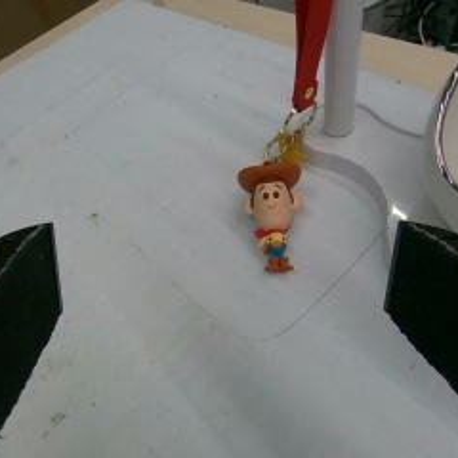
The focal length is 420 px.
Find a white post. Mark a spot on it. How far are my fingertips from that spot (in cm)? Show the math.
Where the fingertips would meet: at (211, 252), depth: about 11.2 cm
White post: at (338, 71), depth: about 25.4 cm
Ahead = object depth - fingertip depth = 25.4 - 11.2 = 14.2 cm
Right of the fingertips: about 8.9 cm
Down from the fingertips: about -10.3 cm
Total distance = sqrt(ahead^2 + right^2 + down^2) = sqrt(14.2^2 + 8.9^2 + (-10.3)^2) = 19.7 cm
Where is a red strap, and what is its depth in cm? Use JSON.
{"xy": [310, 23], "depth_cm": 21.5}
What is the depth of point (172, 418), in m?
0.21
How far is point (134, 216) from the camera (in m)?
0.31
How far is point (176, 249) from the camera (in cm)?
27.7
